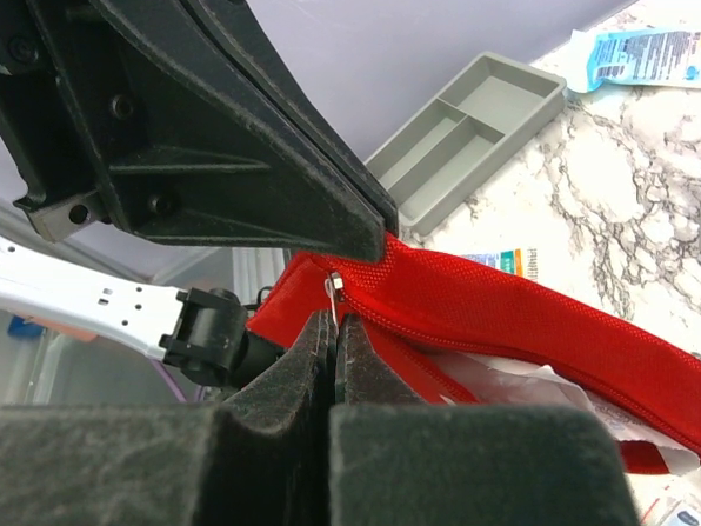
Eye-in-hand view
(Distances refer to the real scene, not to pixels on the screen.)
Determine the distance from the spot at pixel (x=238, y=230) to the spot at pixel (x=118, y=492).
Around 0.111 m.
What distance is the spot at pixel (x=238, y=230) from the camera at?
Around 0.136 m.
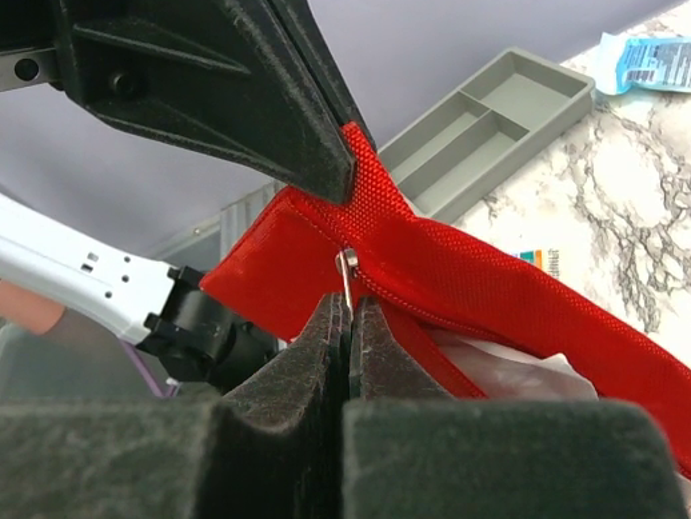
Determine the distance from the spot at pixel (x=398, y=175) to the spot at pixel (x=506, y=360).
Around 0.490 m.
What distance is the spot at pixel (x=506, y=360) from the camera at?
Around 0.160 m.
